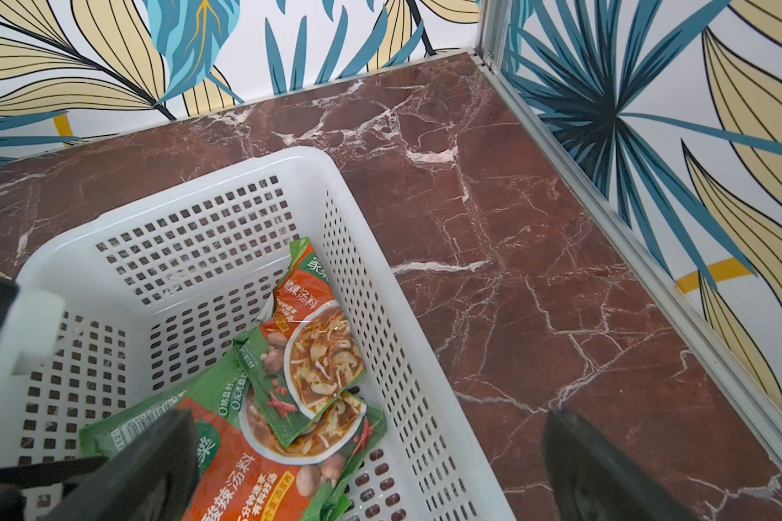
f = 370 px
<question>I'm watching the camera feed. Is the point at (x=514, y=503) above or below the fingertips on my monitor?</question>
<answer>below</answer>
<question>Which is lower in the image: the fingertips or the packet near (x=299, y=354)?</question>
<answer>the fingertips</answer>
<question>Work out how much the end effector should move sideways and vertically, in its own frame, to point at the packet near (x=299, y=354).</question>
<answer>59 mm left / 154 mm down</answer>
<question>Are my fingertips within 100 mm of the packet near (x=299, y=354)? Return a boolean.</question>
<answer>false</answer>
